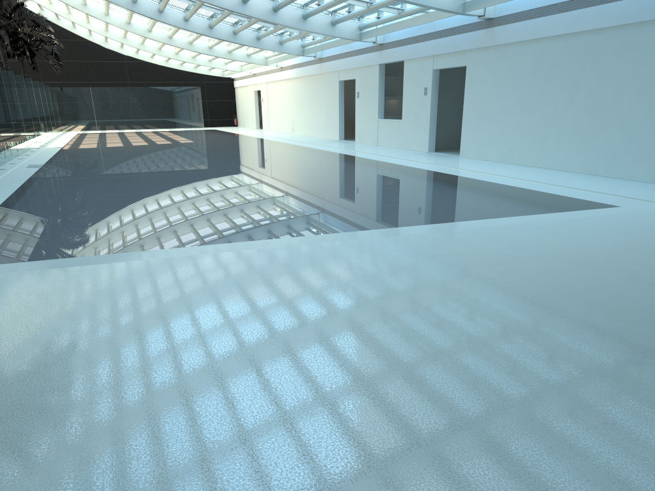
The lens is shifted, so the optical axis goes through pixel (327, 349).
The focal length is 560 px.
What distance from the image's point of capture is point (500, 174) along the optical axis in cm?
1149

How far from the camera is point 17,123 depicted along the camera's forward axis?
18.8 metres

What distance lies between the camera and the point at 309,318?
3916 mm

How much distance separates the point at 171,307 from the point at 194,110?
128ft

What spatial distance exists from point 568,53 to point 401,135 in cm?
751

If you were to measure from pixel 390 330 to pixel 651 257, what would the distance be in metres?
3.18

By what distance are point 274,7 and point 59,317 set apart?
16303 mm

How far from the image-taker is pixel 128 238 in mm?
6603

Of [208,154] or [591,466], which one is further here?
[208,154]

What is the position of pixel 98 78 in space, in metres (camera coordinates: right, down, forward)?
(-15.25, -18.03, 37.09)

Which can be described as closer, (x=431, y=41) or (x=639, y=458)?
(x=639, y=458)

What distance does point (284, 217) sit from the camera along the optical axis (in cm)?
770

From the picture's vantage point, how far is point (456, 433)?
8.30 feet

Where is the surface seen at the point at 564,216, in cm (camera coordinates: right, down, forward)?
(314, -176, 740)

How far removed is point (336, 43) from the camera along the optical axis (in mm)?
20022

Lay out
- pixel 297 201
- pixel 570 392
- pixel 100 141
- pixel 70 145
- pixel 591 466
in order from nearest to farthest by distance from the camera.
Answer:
1. pixel 591 466
2. pixel 570 392
3. pixel 297 201
4. pixel 70 145
5. pixel 100 141

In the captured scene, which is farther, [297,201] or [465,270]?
[297,201]

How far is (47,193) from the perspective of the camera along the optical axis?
33.7 ft

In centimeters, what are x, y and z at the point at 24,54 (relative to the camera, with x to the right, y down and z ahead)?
(-1758, -1714, 3237)

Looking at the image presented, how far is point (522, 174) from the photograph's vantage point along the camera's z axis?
11533 millimetres

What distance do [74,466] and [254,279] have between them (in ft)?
9.05

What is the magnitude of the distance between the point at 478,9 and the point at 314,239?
10.2m

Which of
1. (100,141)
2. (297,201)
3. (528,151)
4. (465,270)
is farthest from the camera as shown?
(100,141)
